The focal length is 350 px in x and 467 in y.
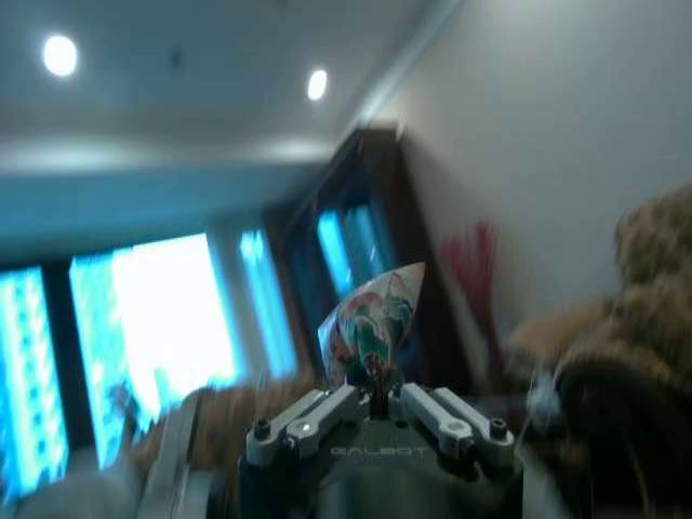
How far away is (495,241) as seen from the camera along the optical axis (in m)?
2.195

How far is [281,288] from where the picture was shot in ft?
11.833
